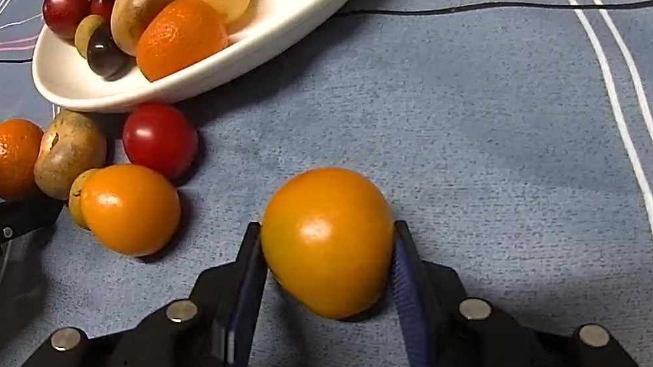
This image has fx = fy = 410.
- compared to the smooth orange-yellow fruit @ (326, 223), is the small orange fruit @ (186, 32) closer to or farther from the camera?
- farther
- Left or right: in which direction does the small orange fruit @ (186, 32) need to move to be horizontally centred, with the camera kept still?
- right
- Where is the red fruit @ (161, 142) vertically in the frame compared to the small orange fruit @ (186, 32), up or down?
- down
- How far should the smooth orange-yellow fruit @ (326, 223) move left/right, up/down and forward/back, in the camera's frame, to reach where the red fruit @ (161, 142) is? No need to be exact.
- left 7 cm / up 2 cm / forward 5 cm
- Would you say the smooth orange-yellow fruit @ (326, 223) is wider than 2 cm?
- yep
